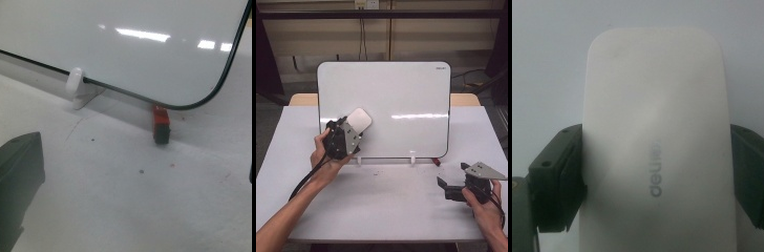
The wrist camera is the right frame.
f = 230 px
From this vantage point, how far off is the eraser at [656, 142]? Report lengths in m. About 0.091 m from the camera.
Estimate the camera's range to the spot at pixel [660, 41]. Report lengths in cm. 10.2 cm or so.
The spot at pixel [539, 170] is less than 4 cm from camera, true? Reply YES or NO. NO.
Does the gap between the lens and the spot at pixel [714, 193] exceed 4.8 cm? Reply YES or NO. YES.
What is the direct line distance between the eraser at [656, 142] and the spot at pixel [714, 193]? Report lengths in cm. Just about 2.9 cm.
